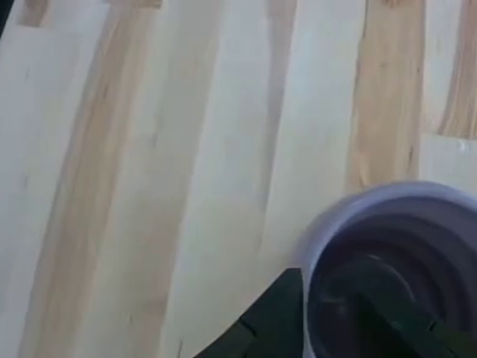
**Along the approach axis only, how far from the fingertips to the mug located at <432, 286>?
1: 5 centimeters
2: 7 centimeters
3: 16 centimeters
4: 11 centimeters**
1: 5 centimeters

**pointing at the mug located at <432, 286>: required horizontal and vertical move
1: left: 5 centimeters and up: 3 centimeters
2: right: 5 centimeters and up: 3 centimeters
3: left: 5 centimeters and down: 3 centimeters
4: right: 5 centimeters and down: 3 centimeters**
4: right: 5 centimeters and down: 3 centimeters

